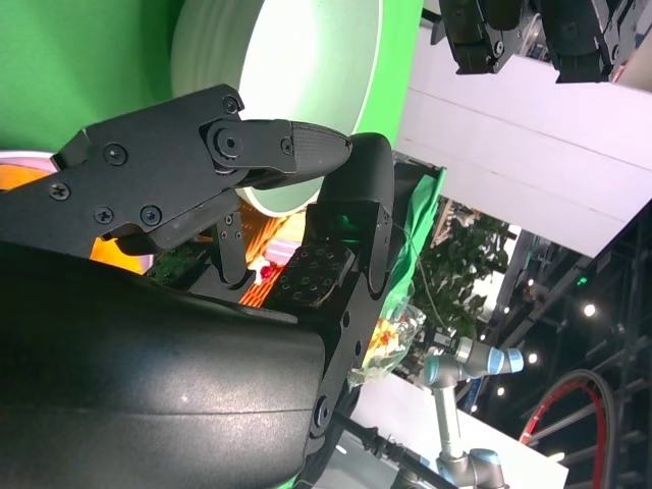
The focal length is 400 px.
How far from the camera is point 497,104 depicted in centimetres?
228.1

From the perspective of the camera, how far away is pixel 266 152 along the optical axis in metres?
0.121

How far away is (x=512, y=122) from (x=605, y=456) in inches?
136.23

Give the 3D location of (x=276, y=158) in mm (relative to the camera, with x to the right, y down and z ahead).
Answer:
(-17, -27, 124)

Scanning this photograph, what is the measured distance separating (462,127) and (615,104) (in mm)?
796

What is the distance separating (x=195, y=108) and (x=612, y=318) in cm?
551.9

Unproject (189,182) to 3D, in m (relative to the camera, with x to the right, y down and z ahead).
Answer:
(-0.038, -0.016, 0.105)

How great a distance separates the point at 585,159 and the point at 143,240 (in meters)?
2.649

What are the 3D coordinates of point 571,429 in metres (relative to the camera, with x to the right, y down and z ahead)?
(2.677, 2.080, 4.377)

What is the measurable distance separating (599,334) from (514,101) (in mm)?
3677

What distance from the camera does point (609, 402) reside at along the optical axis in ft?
12.887

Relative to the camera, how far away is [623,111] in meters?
1.987

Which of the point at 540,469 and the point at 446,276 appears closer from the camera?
the point at 540,469

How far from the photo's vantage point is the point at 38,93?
0.643 feet

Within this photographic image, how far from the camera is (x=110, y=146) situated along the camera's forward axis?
91mm

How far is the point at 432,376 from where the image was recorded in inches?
62.04

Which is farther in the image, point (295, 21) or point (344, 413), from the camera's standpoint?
point (344, 413)

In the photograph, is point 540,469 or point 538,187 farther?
point 538,187

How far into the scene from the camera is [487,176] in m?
2.626

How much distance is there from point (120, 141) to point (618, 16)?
0.287 m

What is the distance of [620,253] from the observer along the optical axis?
15.512ft

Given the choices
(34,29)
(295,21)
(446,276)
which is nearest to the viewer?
(34,29)

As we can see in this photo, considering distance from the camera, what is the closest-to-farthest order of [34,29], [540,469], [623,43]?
[34,29] → [623,43] → [540,469]
